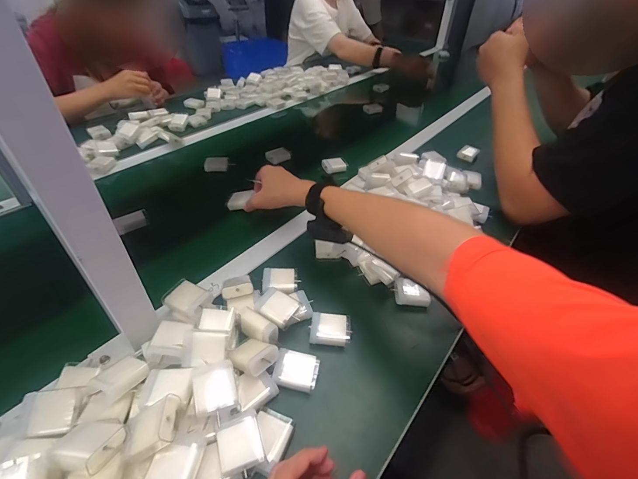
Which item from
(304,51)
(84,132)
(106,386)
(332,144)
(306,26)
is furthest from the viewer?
(332,144)

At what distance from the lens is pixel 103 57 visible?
0.959m

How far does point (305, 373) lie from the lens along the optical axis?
38.0cm

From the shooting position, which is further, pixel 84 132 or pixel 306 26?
pixel 306 26

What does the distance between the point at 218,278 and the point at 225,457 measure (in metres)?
0.258

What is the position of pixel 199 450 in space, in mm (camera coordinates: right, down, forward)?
(-114, 203, 310)

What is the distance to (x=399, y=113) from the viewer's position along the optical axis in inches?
79.72

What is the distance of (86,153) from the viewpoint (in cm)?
74.4

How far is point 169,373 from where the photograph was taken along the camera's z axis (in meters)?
0.355

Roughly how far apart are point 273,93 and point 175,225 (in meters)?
0.573

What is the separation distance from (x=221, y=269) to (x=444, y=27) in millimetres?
2025

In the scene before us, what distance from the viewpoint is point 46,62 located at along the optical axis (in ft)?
2.796

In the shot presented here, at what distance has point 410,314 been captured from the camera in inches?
19.08

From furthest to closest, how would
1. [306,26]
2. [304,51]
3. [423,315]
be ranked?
[304,51] → [306,26] → [423,315]

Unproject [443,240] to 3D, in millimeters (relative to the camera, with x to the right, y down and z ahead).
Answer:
(126, 1, 328)

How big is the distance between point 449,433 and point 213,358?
87.7 cm

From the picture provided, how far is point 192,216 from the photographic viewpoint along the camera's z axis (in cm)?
118.7

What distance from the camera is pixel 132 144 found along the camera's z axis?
2.560 feet

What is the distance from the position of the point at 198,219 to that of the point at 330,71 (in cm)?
76.5

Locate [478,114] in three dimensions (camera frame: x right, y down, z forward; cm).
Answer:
(37.7, -29.5, 76.1)

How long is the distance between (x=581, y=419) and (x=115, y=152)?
35.77 inches

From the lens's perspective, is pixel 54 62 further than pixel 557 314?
Yes

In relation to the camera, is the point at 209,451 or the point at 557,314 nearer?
the point at 557,314
